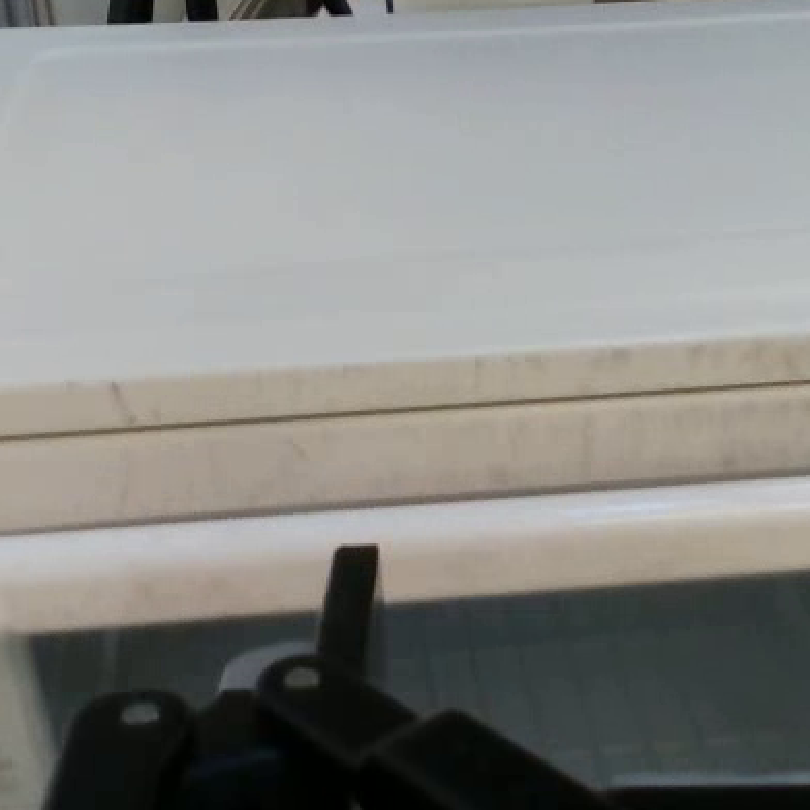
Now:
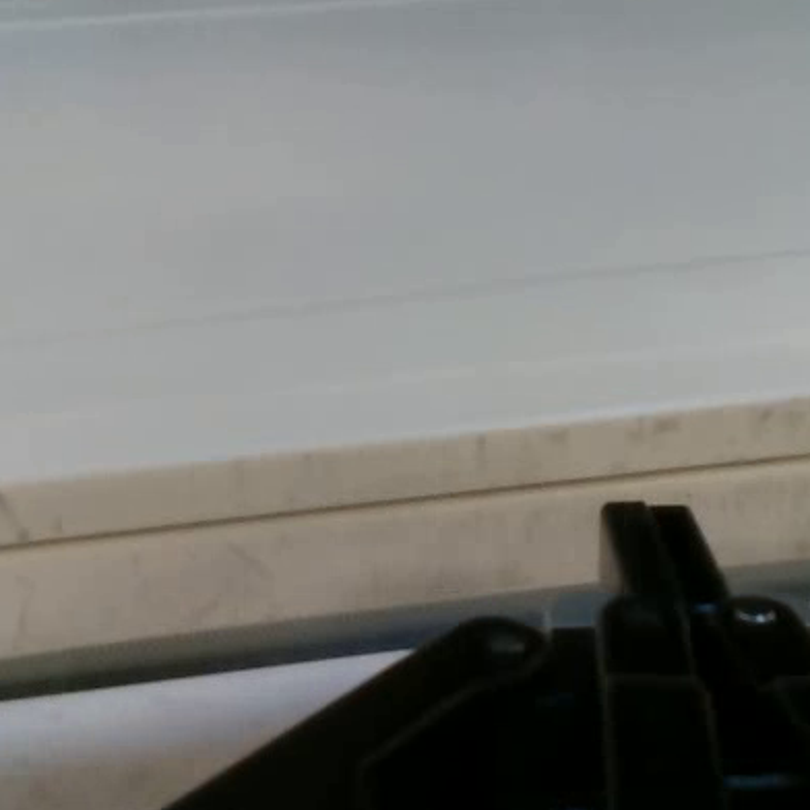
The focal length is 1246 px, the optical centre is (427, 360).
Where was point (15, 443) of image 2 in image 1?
[124, 352]
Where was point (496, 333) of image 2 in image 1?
[494, 290]
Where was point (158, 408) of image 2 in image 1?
[231, 332]
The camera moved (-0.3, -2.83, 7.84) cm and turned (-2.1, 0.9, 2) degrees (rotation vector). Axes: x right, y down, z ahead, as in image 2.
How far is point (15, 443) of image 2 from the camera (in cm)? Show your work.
Match in image 1: (124, 352)
Lens distortion: small
Corrected for the turn = (124, 352) rotated by (2.1, -0.9, -2) degrees = (102, 317)
Shift in y = 317 - 443 = -126 px
Pixels from centre = 317 - 360 = -43 px
Depth = (focal length * move down - pixels from centre * move ahead) / shift = (1246 * (-2.83) - (-43) * 7.84) / (-126) = (-3526.18 - (-337.12)) / (-126) = -3189.06 / (-126) = 25.3 cm
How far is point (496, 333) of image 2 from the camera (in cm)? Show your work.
Match in image 1: (494, 290)
Lens distortion: small
Corrected for the turn = (494, 290) rotated by (2.1, -0.9, -2) degrees = (471, 242)
Shift in y = 242 - 333 = -91 px
Pixels from centre = 242 - 360 = -118 px
Depth = (focal length * move down - pixels from centre * move ahead) / shift = (1246 * (-2.83) - (-118) * 7.84) / (-91) = (-3526.18 - (-925.12)) / (-91) = -2601.06 / (-91) = 28.6 cm
